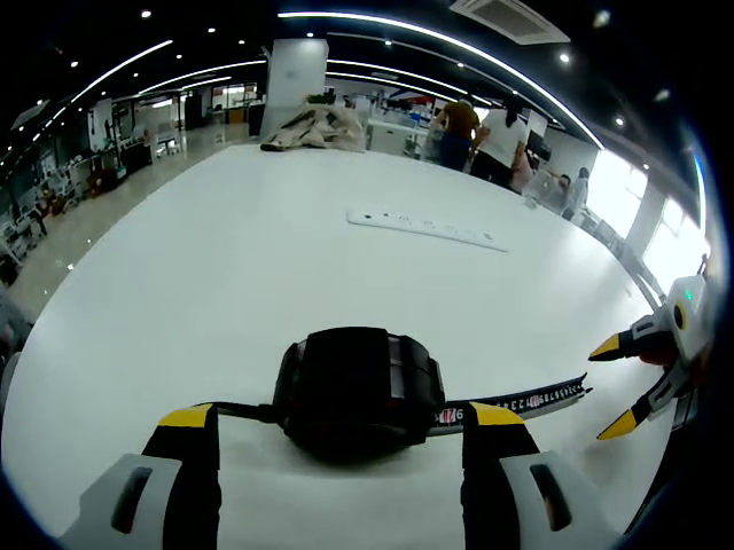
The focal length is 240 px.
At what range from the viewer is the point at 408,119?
408.3cm

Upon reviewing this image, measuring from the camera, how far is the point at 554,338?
0.768 feet

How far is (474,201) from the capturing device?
56.5 centimetres

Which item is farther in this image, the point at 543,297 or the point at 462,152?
the point at 462,152

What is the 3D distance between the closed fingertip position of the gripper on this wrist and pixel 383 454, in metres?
0.056

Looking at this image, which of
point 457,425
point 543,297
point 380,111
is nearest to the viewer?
point 457,425

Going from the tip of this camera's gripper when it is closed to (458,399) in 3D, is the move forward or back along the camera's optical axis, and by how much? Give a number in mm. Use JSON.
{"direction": "forward", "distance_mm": 54}

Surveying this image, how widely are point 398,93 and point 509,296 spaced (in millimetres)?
6223

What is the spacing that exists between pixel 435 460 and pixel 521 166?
326.4 centimetres

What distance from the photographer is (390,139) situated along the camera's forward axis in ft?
8.805

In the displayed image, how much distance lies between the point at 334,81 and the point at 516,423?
21.386ft

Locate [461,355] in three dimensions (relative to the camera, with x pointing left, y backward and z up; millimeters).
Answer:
(-100, -202, -60)

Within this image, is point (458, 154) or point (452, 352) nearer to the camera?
point (452, 352)

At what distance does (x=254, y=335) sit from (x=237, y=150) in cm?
75.3

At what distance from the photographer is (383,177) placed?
21.79 inches

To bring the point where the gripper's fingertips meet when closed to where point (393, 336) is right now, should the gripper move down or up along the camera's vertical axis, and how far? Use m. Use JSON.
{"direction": "up", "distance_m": 0.038}

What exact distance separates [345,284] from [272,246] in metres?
0.105

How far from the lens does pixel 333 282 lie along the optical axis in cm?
24.7

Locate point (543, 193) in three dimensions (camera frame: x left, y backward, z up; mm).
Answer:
(-2526, -2299, 1297)

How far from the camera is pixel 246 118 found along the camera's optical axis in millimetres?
4446

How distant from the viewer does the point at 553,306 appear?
284mm

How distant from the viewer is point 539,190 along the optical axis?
228.1cm

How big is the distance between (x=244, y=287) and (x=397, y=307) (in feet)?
0.498

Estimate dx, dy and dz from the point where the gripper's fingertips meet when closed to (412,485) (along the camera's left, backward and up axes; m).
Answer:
(-0.036, -0.003, -0.069)

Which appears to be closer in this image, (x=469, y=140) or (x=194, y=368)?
(x=194, y=368)

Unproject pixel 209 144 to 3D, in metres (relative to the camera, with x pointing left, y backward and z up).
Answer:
(2.920, -3.670, 2.973)

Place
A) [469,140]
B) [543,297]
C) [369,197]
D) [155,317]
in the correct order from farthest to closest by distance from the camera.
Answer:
[469,140], [369,197], [543,297], [155,317]
